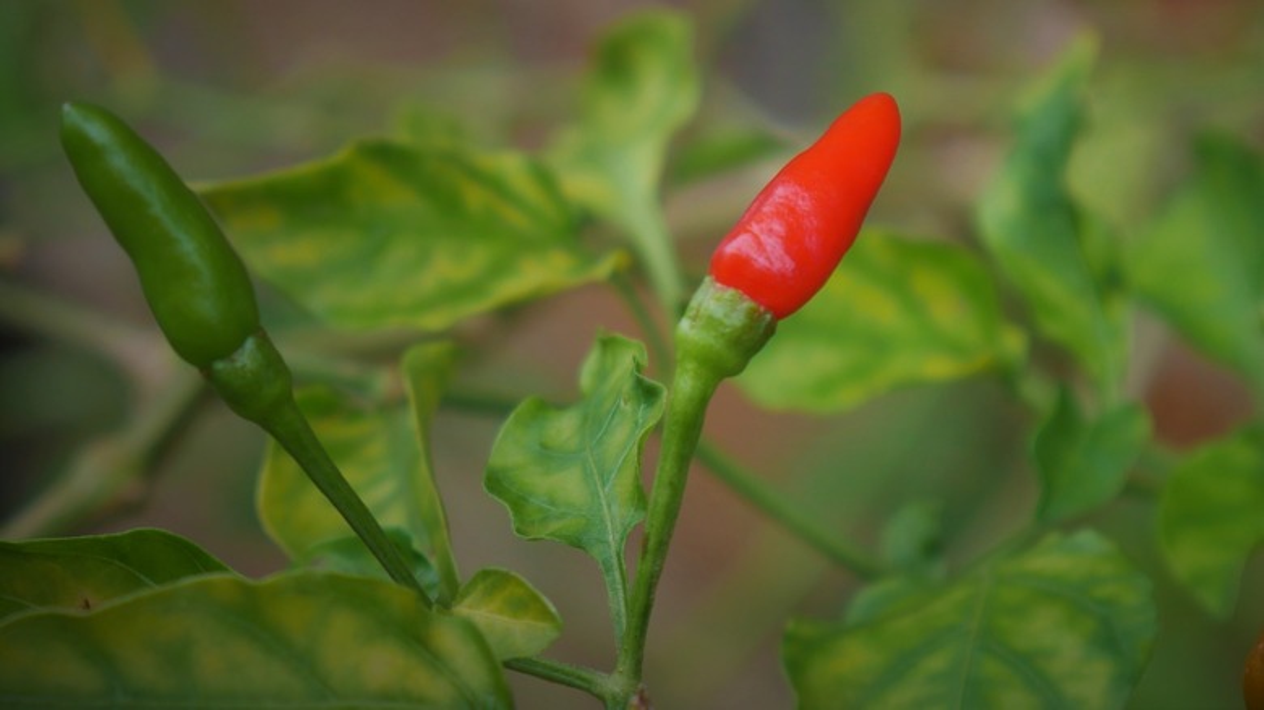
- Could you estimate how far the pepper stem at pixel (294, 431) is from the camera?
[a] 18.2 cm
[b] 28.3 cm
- [a]
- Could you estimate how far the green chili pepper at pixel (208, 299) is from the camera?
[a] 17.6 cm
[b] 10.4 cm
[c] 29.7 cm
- [a]
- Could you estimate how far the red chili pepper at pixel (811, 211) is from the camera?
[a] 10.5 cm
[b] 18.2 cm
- [b]
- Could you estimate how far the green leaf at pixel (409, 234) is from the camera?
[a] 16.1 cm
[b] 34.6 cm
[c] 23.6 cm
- [c]
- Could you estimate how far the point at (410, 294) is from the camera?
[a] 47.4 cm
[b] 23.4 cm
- [b]
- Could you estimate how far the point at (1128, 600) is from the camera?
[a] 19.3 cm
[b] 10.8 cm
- [a]
